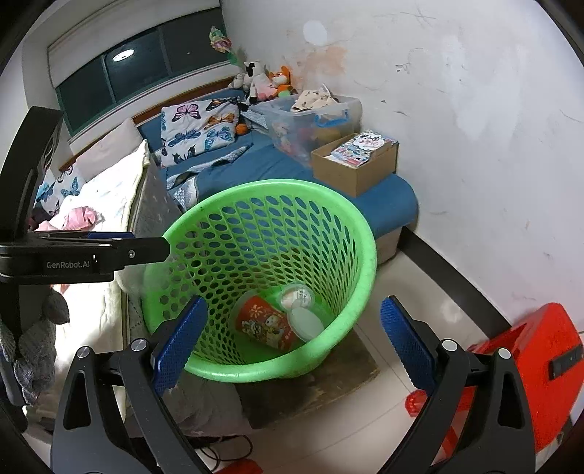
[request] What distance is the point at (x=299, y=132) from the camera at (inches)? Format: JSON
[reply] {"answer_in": 31.5}
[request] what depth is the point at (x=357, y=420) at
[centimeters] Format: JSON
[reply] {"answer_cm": 50.9}
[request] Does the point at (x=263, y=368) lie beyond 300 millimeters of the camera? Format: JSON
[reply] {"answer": false}
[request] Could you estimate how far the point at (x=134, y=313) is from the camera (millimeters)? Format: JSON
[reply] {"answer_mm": 172}
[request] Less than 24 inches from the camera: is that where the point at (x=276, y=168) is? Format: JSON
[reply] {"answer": false}
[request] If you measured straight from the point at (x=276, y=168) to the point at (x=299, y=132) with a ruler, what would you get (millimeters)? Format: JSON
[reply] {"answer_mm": 191}
